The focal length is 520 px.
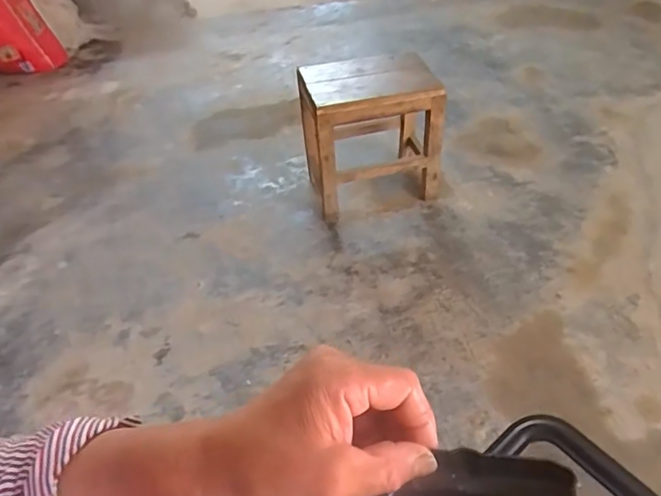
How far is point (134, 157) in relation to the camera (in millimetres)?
1436

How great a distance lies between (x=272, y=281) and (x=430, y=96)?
1.608 feet

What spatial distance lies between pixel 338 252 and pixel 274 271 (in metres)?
0.142

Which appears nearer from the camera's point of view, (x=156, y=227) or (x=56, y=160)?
(x=156, y=227)

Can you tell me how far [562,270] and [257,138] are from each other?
2.889ft

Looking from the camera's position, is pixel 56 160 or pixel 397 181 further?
pixel 56 160

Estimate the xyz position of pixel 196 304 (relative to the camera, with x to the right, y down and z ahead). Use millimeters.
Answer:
(-258, 109, 1031)

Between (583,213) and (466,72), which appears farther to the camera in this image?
(466,72)

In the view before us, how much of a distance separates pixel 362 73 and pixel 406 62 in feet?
0.335

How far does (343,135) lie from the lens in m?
1.252

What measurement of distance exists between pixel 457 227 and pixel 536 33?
43.62 inches

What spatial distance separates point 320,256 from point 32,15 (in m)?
1.445

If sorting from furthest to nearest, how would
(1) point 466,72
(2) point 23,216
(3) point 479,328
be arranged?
1. (1) point 466,72
2. (2) point 23,216
3. (3) point 479,328

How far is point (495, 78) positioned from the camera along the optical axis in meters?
1.619

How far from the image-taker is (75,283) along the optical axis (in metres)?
1.133

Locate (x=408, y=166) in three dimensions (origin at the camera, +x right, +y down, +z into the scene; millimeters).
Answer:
(173, -182, 1142)

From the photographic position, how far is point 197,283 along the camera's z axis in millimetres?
1081

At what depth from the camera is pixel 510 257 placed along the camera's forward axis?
1073 millimetres

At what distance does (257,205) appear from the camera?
1.258 meters

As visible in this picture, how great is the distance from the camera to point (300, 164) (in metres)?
1.355

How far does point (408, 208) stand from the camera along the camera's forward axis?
120.6cm

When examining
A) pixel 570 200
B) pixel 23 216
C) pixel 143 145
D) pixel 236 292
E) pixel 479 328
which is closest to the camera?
pixel 479 328

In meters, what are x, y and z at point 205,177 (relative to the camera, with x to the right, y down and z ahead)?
(-0.308, -0.174, 1.317)
